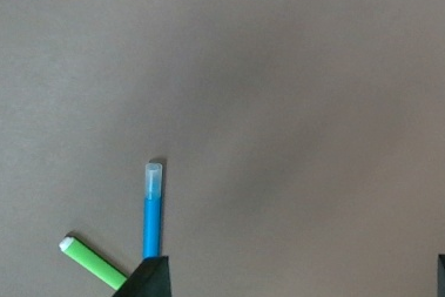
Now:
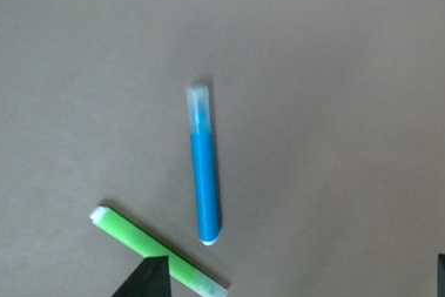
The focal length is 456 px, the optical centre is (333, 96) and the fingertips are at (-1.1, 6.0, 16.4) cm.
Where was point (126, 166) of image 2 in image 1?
[91, 210]
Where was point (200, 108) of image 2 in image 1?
[154, 179]
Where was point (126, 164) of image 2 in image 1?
[91, 209]
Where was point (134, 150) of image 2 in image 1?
[99, 201]
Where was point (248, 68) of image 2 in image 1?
[195, 156]
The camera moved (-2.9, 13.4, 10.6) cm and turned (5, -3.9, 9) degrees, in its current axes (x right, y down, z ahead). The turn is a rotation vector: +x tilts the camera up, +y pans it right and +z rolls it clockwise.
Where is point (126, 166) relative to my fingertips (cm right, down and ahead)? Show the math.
Same point in image 1: (91, 210)
Lens distortion: small
With the camera's turn undone = (91, 210) rotated by (-5, 3.9, -9) degrees = (147, 283)
Disparity in y = 283 - 166 = 117 px
Pixels from centre = 283 - 96 = 187 px
Depth = (focal length * move down - pixels from centre * move ahead) / disparity = (456 * 13.4 - 187 * 10.6) / 117 = (6110.4 - 1982.2) / 117 = 4128.2 / 117 = 35.3 cm
Right of the camera: about -16.2 cm
Down from the camera: about 5.4 cm
Offset = (right, down, depth) - fingertips = (-16.2, 5.4, 35.3) - (-1.1, 6.0, 16.4) = (-15.1, -0.6, 18.9) cm
Would the fingertips close on that exact spot? no
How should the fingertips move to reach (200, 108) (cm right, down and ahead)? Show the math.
Same point in image 1: (154, 179)
Lens distortion: small
With the camera's turn undone = (154, 179) rotated by (-5, 3.9, -9) degrees = (203, 243)
Disparity in y = 243 - 108 = 135 px
Pixels from centre = 243 - 96 = 147 px
Depth = (focal length * move down - pixels from centre * move ahead) / disparity = (456 * 13.4 - 147 * 10.6) / 135 = (6110.4 - 1558.2) / 135 = 4552.2 / 135 = 33.7 cm
Right of the camera = (x - centre x) * depth / focal length = (200 - 333) * 33.7 / 456 = -9.8 cm
Down from the camera = (y - centre y) * depth / focal length = (108 - 96) * 33.7 / 456 = 0.9 cm
Offset = (right, down, depth) - fingertips = (-9.8, 0.9, 33.7) - (-1.1, 6.0, 16.4) = (-8.7, -5.1, 17.3) cm
Would the fingertips close on that exact spot? no
